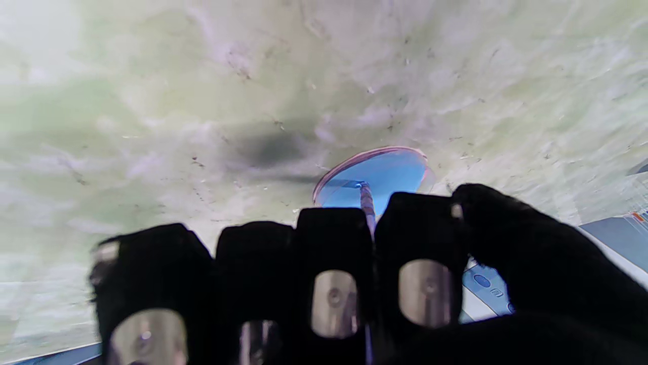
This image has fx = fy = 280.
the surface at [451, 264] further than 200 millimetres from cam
No
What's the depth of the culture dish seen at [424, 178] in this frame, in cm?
22.1 centimetres
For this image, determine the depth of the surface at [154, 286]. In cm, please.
7.1 centimetres
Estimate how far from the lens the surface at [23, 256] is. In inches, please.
6.5 inches
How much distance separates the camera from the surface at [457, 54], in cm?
12.9 centimetres
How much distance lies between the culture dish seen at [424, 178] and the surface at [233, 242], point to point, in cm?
17.5 centimetres
